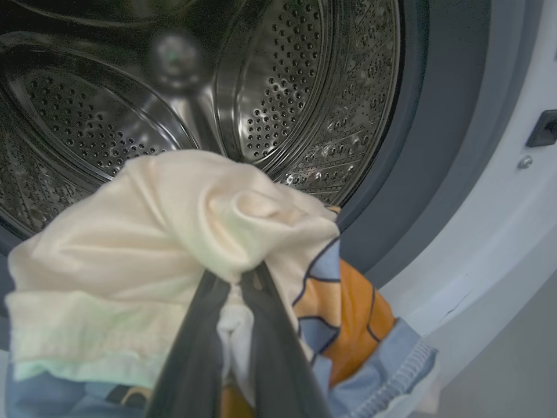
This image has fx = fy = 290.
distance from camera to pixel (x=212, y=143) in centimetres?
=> Approx. 45.6 centimetres
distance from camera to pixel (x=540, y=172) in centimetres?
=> Approx. 18.3 centimetres
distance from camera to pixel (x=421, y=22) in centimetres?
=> Approx. 13.7 centimetres
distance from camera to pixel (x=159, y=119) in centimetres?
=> Approx. 41.1 centimetres
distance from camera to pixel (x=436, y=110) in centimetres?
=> Approx. 15.3 centimetres
